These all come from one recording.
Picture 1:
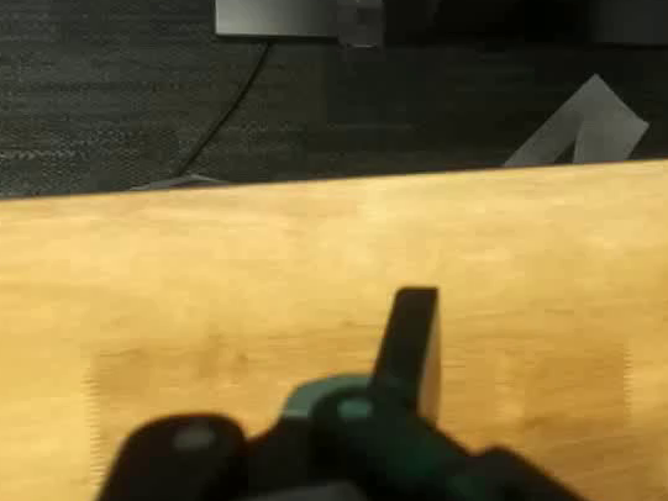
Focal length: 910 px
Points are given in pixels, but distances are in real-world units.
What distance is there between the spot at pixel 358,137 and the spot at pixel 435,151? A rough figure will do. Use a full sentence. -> The segment joining the spot at pixel 358,137 and the spot at pixel 435,151 has a length of 110 mm.
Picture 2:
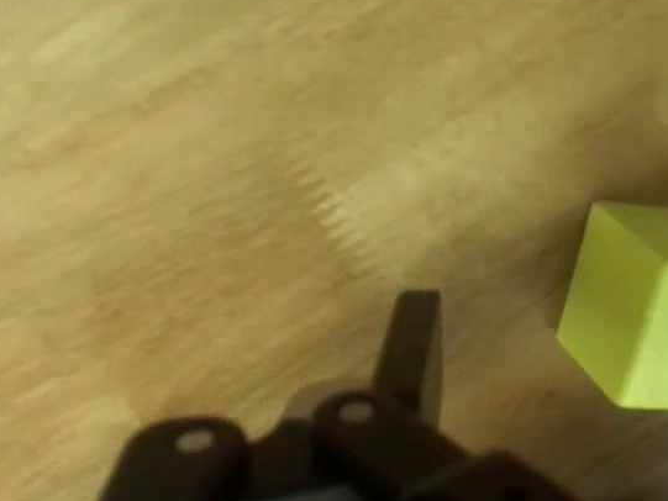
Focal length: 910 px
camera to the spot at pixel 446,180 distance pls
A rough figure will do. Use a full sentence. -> The distance between the lens and the spot at pixel 446,180 is 183 mm.
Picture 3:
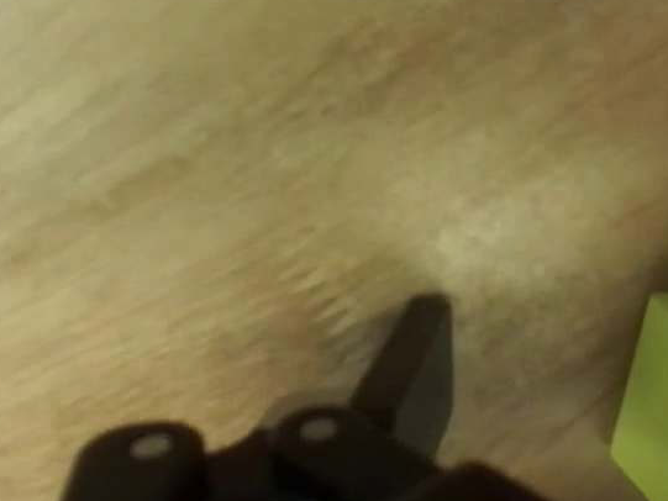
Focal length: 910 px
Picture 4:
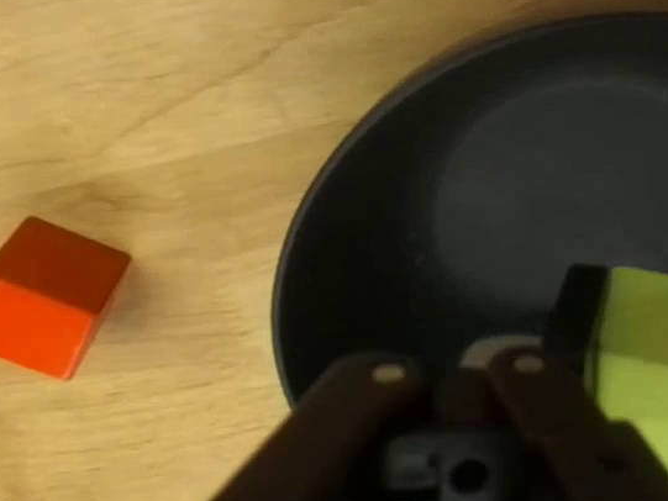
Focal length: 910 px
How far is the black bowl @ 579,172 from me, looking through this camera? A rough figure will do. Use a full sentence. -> The distance from the camera to the black bowl @ 579,172 is 266 mm.
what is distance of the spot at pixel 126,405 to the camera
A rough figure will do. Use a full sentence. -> The camera sees the spot at pixel 126,405 at a depth of 340 mm.
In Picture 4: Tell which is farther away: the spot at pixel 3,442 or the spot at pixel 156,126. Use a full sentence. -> Between the spot at pixel 156,126 and the spot at pixel 3,442, the one that lies farther from the camera is the spot at pixel 3,442.
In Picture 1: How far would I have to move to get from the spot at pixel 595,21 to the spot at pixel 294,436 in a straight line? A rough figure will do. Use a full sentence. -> A string stretched from the spot at pixel 595,21 to the spot at pixel 294,436 would measure 1173 mm.
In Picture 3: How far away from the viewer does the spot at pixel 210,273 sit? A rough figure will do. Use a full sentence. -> The camera is separated from the spot at pixel 210,273 by 149 mm.
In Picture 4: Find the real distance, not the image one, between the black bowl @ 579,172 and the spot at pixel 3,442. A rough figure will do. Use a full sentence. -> The straight-line distance between the black bowl @ 579,172 and the spot at pixel 3,442 is 229 mm.
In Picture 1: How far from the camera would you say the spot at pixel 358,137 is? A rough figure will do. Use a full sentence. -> The estimated depth of the spot at pixel 358,137 from the camera is 1301 mm.
